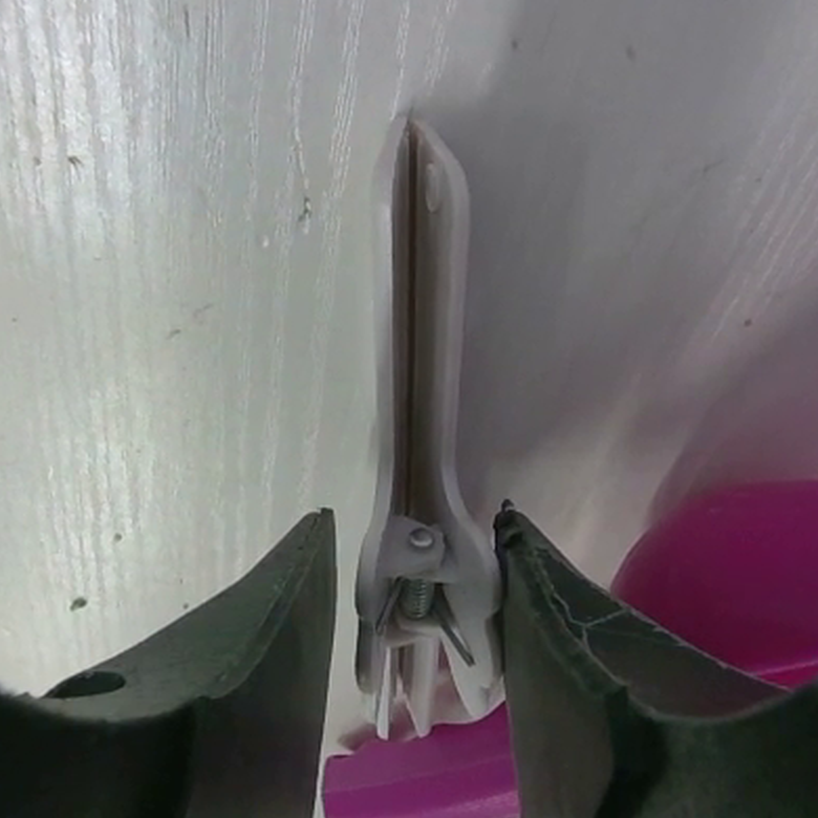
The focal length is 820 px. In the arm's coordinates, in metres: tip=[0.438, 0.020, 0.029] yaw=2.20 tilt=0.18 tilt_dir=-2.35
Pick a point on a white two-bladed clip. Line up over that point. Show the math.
White two-bladed clip: at (428, 577)
Spot straight below the gripper: (415, 527)
Gap right in the image ~ 0.002 m
Gap up in the image ~ 0.003 m
Image right, in the arm's axes = (cos(yaw), sin(yaw)) = (cos(2.20), sin(2.20)) = (-0.589, 0.808)
Image up, in the arm's axes = (-sin(yaw), cos(yaw)) = (-0.808, -0.589)
Move = gap right * image right + gap up * image up = 0.002 * (-0.589, 0.808) + 0.003 * (-0.808, -0.589) = (-0.004, 0.000) m
New position = tip + move = (0.438, 0.020) + (-0.004, 0.000) = (0.434, 0.020) m
Distance to move = sqrt((-0.004)**2 + 0.000**2) = 0.004 m
Lined up before the move (within 0.02 m)? 0.004 < 0.02, so yes
